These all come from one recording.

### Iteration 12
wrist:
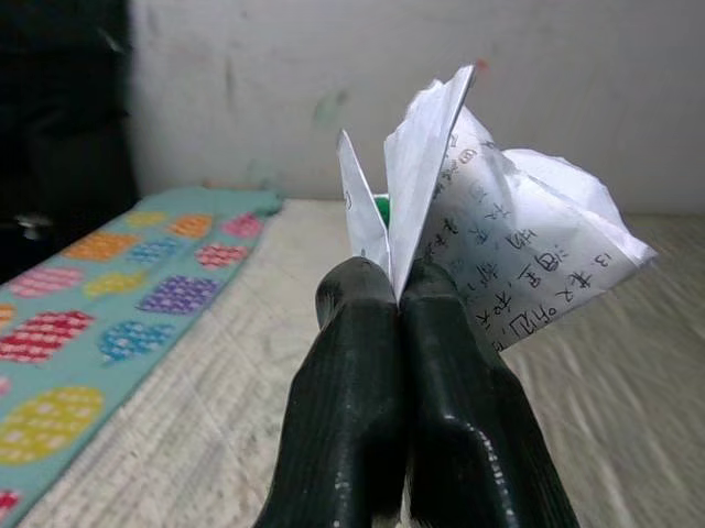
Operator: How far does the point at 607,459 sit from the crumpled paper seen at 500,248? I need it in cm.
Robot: It's about 56 cm.
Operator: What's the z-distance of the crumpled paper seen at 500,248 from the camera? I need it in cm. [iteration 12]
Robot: Roughly 11 cm from the viewpoint.

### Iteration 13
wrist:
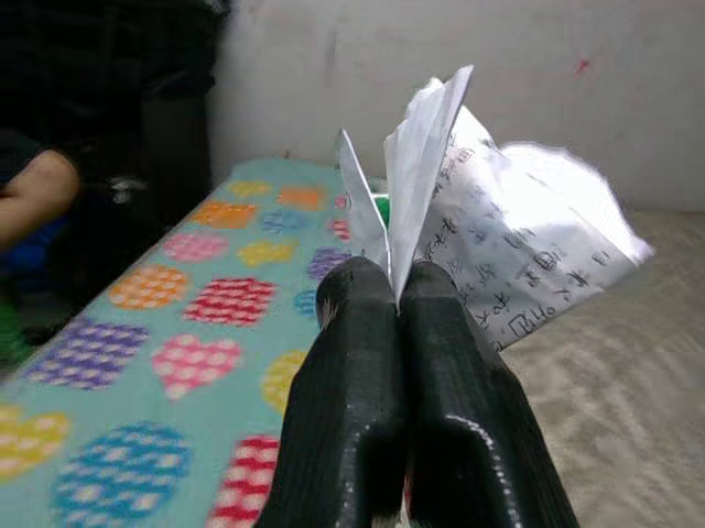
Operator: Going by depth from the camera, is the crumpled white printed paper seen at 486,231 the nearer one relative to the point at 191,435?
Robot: Yes

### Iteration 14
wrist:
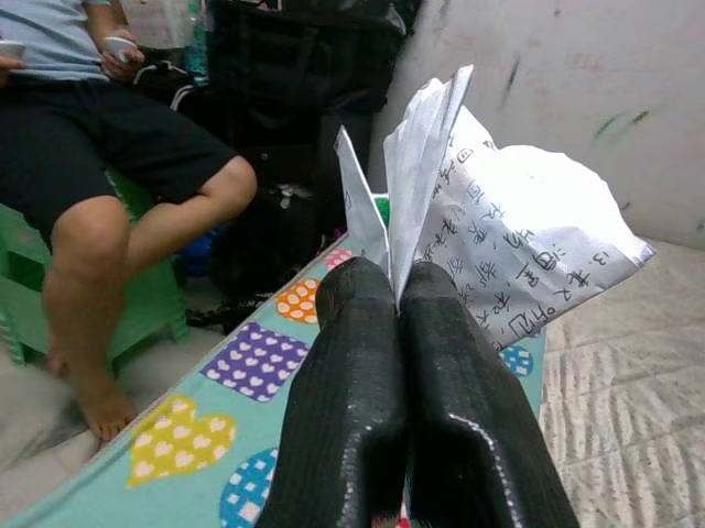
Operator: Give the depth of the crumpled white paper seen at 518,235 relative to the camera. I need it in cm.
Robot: It's roughly 10 cm from the lens.
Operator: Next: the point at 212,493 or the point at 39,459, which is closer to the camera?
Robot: The point at 212,493, I think.
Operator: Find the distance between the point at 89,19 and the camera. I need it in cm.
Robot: Close to 93 cm.
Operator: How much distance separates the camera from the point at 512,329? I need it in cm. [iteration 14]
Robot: The depth is 11 cm.
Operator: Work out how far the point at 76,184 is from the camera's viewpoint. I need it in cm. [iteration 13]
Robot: Estimated at 93 cm.
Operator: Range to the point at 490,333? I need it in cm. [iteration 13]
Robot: Roughly 11 cm.
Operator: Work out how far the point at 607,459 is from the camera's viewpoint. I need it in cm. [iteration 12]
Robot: The depth is 54 cm.
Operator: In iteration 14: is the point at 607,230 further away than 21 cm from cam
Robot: No
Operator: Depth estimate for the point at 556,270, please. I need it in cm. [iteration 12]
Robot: Depth: 10 cm.
